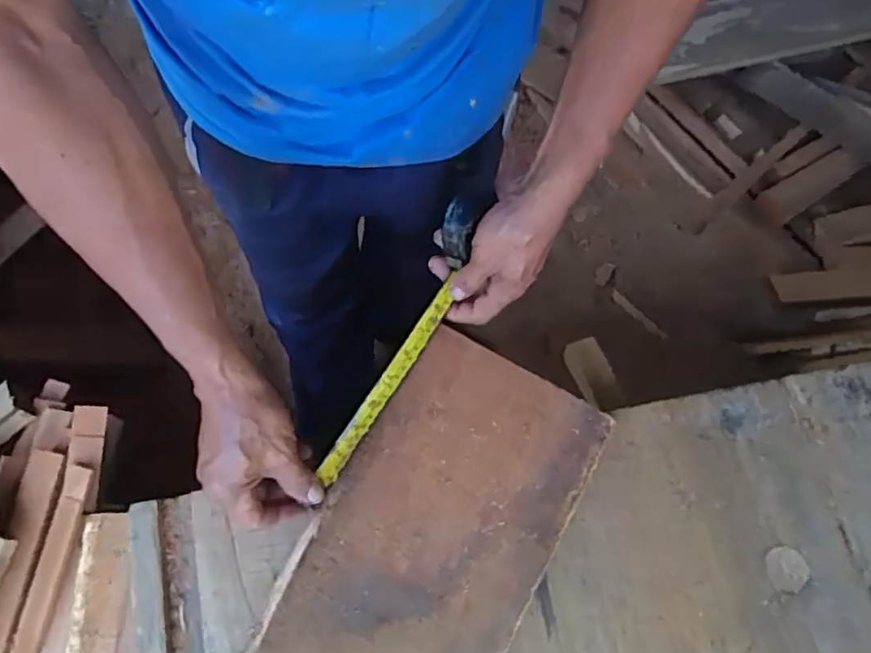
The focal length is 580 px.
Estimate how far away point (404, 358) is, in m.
0.48
